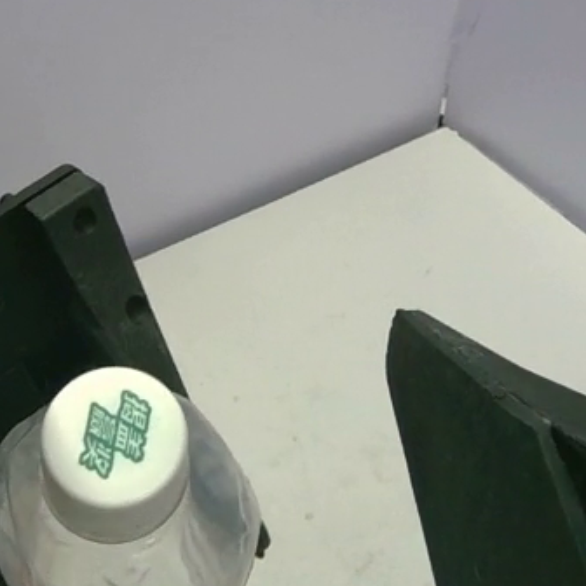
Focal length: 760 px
the white cap, width
Reply in plain English.
Answer:
To grasp the white cap, the gripper must open about 1.1 in.
